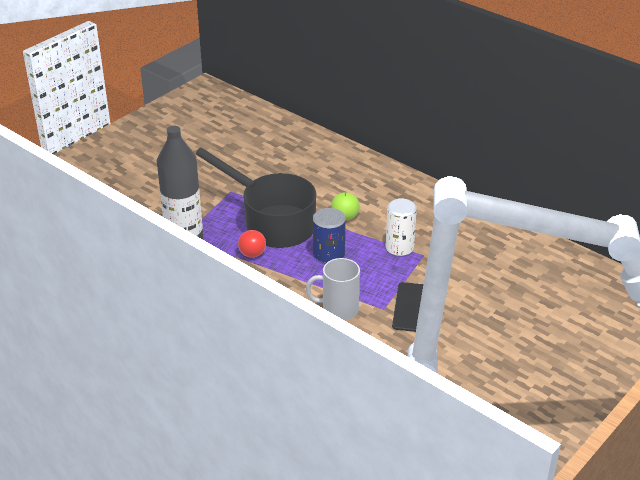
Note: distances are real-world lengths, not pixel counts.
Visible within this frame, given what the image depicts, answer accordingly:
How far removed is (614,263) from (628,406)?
1006mm

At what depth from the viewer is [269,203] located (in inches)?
104.54

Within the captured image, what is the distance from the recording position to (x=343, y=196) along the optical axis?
259.4 cm

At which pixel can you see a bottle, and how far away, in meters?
[179,183], 2.404 meters

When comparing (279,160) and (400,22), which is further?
(279,160)

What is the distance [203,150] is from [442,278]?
3.030 ft

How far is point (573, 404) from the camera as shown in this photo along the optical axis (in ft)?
7.070

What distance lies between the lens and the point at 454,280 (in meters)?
2.450

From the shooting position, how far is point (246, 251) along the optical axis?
2482mm

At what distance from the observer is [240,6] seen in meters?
2.935

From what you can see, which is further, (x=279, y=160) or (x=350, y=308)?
(x=279, y=160)

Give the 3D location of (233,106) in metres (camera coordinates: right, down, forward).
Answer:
(-0.240, -0.371, 3.032)

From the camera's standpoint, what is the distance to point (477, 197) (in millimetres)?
1825

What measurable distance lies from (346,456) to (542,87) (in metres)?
1.115

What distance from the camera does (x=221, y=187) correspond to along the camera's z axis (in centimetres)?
273.1

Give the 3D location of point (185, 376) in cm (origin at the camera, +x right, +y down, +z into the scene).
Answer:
(-22.7, 23.0, 183.8)

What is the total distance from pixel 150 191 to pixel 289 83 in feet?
1.683

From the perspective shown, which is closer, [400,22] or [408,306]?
[408,306]
